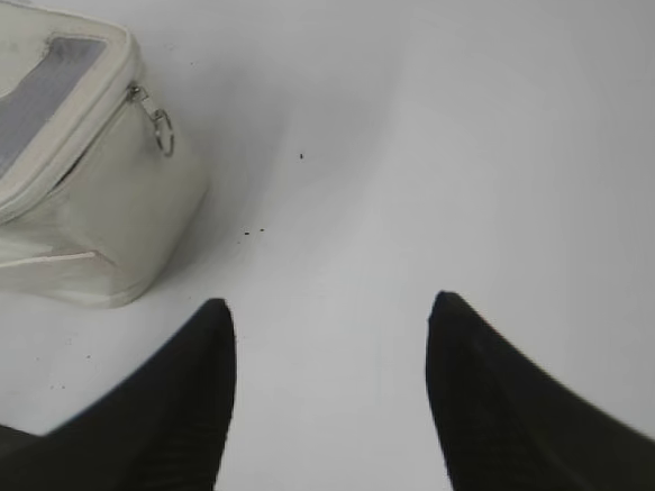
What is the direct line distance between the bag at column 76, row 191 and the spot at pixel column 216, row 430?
22.4 cm
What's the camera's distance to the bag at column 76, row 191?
29.1 cm
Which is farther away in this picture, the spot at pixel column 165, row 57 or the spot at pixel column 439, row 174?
The spot at pixel column 165, row 57
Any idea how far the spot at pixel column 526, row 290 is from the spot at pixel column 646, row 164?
11.9 cm
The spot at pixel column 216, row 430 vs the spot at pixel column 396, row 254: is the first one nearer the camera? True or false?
True
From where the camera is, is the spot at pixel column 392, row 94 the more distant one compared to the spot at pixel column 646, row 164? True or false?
True
